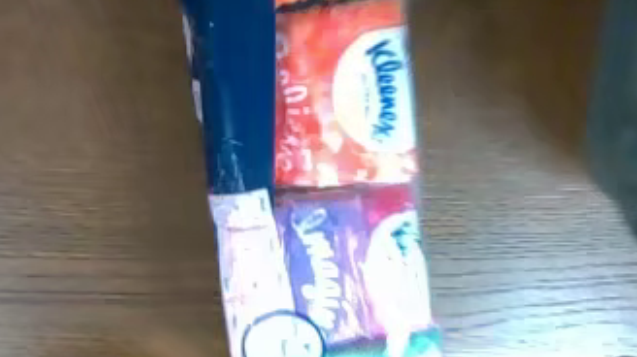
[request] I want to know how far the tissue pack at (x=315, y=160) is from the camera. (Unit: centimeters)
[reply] Approximately 18.9 centimeters.
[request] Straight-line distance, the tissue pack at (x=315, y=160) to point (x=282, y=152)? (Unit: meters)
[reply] Approximately 0.010 meters.
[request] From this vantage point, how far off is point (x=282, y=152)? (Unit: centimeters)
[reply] Approximately 18.6 centimeters.
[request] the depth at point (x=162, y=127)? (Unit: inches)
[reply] Approximately 9.3 inches.
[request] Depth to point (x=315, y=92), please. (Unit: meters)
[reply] Approximately 0.183 meters.
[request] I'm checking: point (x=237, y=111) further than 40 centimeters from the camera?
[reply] No.
